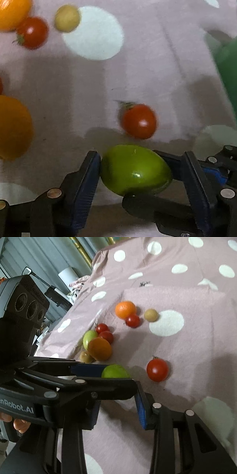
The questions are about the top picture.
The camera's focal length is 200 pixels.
### Tell me which of the lone red tomato at column 139, row 121 and the dark green oval fruit at column 135, row 169 sits nearer to the lens.
The dark green oval fruit

### Find the true width of the lone red tomato at column 139, row 121.
Roughly 2.9 centimeters

